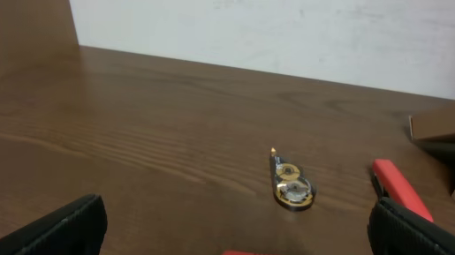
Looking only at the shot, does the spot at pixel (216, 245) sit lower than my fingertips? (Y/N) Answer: Y
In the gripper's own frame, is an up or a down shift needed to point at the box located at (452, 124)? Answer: Down
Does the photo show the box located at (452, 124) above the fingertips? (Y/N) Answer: Y
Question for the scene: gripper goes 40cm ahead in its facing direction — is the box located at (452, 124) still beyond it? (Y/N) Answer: N
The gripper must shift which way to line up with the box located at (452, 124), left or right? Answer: Right
